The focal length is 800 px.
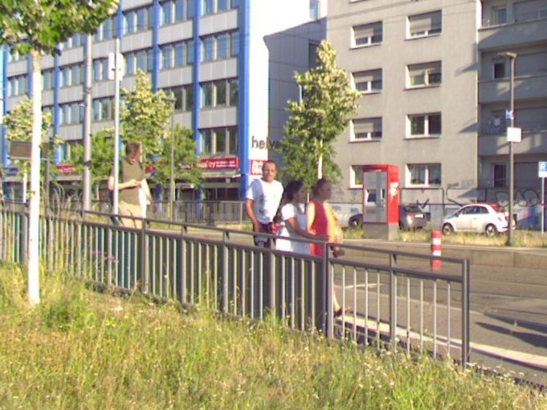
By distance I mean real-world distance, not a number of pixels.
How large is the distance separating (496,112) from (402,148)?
19.1ft

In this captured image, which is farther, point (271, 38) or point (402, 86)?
point (271, 38)

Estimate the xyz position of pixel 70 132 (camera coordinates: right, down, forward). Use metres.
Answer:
(-17.66, -6.23, 71.80)

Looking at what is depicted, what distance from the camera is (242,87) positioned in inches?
2157

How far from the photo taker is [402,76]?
45056mm

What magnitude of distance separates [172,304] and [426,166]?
37.6 metres

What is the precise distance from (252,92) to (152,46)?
11.6 meters

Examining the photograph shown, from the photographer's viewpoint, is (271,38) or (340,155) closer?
(340,155)

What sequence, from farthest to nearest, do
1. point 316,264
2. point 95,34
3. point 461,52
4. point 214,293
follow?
point 461,52, point 95,34, point 214,293, point 316,264

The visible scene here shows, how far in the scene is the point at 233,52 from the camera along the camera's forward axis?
200 ft

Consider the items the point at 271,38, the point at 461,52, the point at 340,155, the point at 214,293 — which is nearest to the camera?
the point at 214,293

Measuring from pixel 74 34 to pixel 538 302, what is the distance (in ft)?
22.3

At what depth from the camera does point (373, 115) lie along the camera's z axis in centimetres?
4664

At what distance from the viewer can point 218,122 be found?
5676 centimetres

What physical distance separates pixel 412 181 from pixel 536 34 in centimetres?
1069

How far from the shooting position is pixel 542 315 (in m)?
9.46

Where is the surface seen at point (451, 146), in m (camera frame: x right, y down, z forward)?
(9.63, -3.08, 42.59)

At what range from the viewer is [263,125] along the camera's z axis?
55.9 metres

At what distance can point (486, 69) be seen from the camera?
139ft

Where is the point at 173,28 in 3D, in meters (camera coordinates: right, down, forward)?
(-7.45, -12.94, 60.78)

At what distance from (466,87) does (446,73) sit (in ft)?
5.00

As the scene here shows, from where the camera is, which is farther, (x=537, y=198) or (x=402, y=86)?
(x=402, y=86)

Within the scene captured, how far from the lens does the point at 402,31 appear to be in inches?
1771
